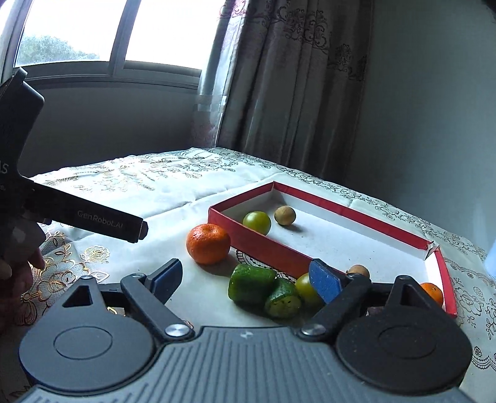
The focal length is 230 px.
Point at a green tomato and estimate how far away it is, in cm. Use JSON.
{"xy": [257, 221], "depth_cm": 27.5}
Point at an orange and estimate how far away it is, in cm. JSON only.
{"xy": [207, 242], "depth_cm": 21.7}
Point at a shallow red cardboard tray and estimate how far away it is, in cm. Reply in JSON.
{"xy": [271, 252], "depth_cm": 23.7}
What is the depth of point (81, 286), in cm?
7.2
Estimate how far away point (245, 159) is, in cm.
68.3
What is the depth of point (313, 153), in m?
1.179
